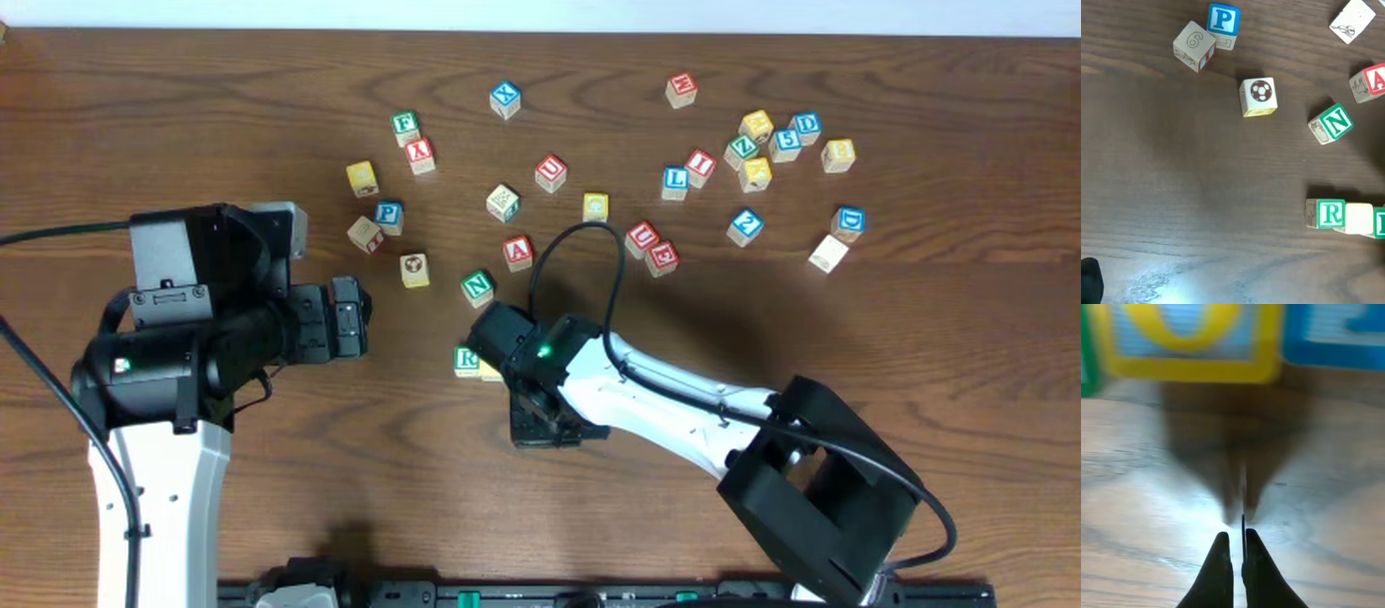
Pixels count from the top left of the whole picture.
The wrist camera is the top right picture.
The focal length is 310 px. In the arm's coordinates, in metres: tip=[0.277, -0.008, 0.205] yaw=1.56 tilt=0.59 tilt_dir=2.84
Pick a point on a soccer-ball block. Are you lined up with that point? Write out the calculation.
Soccer-ball block: pixel (1259, 96)
Going straight down, the gripper lands at: (1202, 225)
Gap right in the image ≈ 0.051 m
Gap up in the image ≈ 0.125 m
Image right, in the arm's axes = (cos(yaw), sin(yaw)) = (cos(1.56), sin(1.56)) = (0.011, 1.000)
Image up, in the arm's axes = (-sin(yaw), cos(yaw)) = (-1.000, 0.011)
Move = gap right * image right + gap up * image up = 0.051 * (0.011, 1.000) + 0.125 * (-1.000, 0.011) = (-0.124, 0.052) m
New position = tip + move = (0.277, -0.008) + (-0.124, 0.052) = (0.153, 0.044) m
Length of the move = sqrt((-0.124)^2 + 0.052^2) = 0.134 m
Lined up (within 0.02 m)? 0.134 >= 0.02, so no
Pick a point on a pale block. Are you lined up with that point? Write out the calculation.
Pale block: pixel (1358, 220)
Going straight down, the gripper lands at: (1202, 225)
Gap right in the image ≈ 0.151 m
Gap up in the image ≈ 0.007 m
Image right, in the arm's axes = (cos(yaw), sin(yaw)) = (cos(1.56), sin(1.56)) = (0.011, 1.000)
Image up, in the arm's axes = (-sin(yaw), cos(yaw)) = (-1.000, 0.011)
Move = gap right * image right + gap up * image up = 0.151 * (0.011, 1.000) + 0.007 * (-1.000, 0.011) = (-0.005, 0.151) m
New position = tip + move = (0.277, -0.008) + (-0.005, 0.151) = (0.272, 0.143) m
Length of the move = sqrt((-0.005)^2 + 0.151^2) = 0.151 m
Lined up (within 0.02 m)? 0.151 >= 0.02, so no
